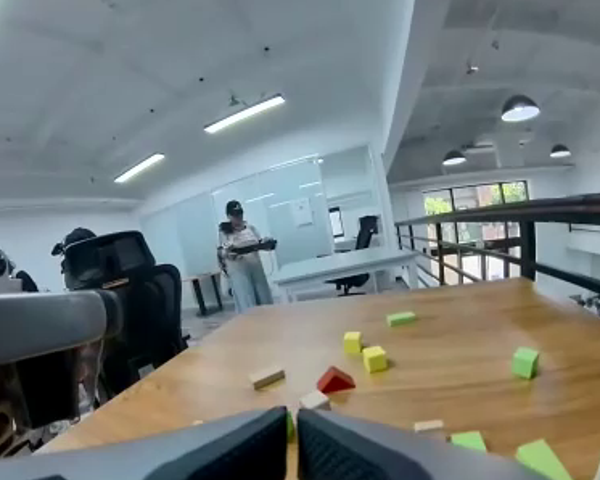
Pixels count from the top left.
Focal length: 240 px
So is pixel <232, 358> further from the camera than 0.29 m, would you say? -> yep
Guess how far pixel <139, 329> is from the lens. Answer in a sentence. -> Pixel <139, 329> lies at roughly 0.790 m from the camera.
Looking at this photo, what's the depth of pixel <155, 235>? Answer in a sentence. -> The camera sees pixel <155, 235> at a depth of 5.110 m.
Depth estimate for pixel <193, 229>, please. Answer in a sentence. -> Pixel <193, 229> sits 4.842 m from the camera.
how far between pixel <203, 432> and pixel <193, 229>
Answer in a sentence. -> The real-world distance between pixel <203, 432> and pixel <193, 229> is approximately 5.251 m.
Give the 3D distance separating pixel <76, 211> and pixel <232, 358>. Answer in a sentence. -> As the crow flies, pixel <76, 211> to pixel <232, 358> is 5.477 m.
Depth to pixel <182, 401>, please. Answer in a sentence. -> In camera coordinates, pixel <182, 401> has a depth of 0.334 m.
